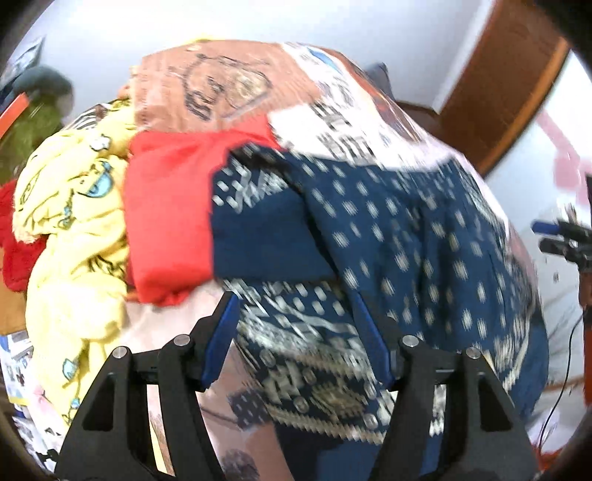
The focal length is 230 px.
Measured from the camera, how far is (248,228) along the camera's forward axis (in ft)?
0.77

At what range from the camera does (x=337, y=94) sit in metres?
0.44

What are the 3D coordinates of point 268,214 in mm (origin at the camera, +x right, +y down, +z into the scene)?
(-31, -27, 245)

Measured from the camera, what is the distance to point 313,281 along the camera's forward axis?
0.721 ft

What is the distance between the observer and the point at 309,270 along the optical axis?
0.22 meters

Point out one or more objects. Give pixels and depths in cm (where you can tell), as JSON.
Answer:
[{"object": "large navy garment", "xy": [407, 241]}, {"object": "patchwork bedspread", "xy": [222, 85], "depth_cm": 40.2}, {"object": "red garment", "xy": [167, 222], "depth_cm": 22.9}, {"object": "wooden door", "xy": [500, 93]}]

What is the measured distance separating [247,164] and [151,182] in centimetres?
13.0

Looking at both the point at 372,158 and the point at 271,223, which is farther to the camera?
the point at 372,158

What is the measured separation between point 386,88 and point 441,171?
134.5cm

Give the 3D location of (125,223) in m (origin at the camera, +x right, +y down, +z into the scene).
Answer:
(-0.210, -0.019, 0.222)

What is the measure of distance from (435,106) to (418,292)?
2.36 meters

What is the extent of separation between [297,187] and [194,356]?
216 millimetres

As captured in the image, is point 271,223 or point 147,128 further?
point 147,128

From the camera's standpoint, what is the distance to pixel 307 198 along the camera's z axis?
0.24 m

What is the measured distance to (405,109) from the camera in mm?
1631

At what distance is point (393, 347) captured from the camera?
6.7cm

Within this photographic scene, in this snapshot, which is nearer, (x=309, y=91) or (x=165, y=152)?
(x=165, y=152)

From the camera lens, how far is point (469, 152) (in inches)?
58.27
